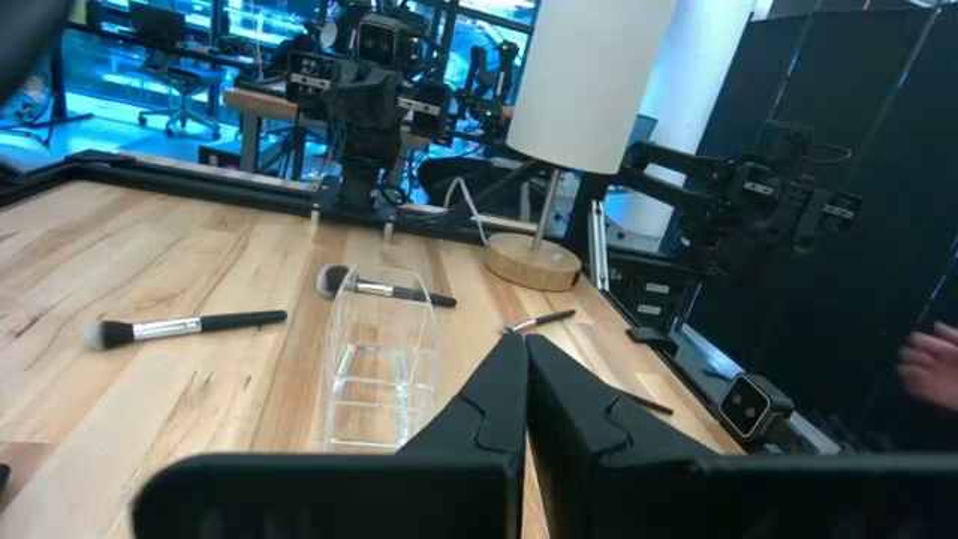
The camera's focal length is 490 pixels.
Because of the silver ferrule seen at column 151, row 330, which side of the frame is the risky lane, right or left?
Left.
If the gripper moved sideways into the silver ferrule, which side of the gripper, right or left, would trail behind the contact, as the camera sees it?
Right.
